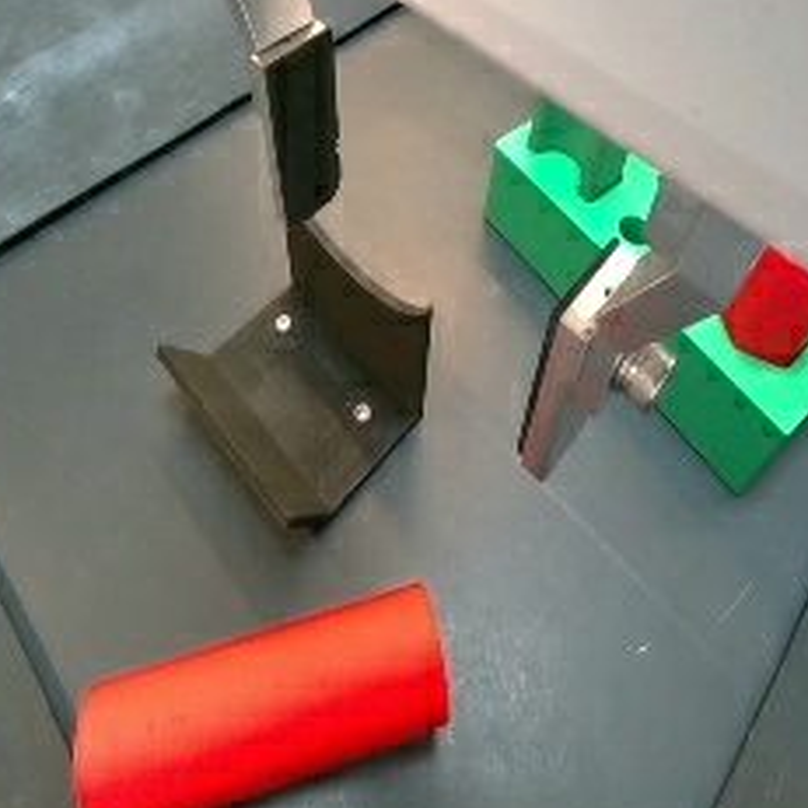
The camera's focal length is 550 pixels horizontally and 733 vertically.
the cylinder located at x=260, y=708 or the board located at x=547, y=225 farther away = board
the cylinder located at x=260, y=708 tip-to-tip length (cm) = 15.2
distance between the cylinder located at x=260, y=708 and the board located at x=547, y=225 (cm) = 28.9
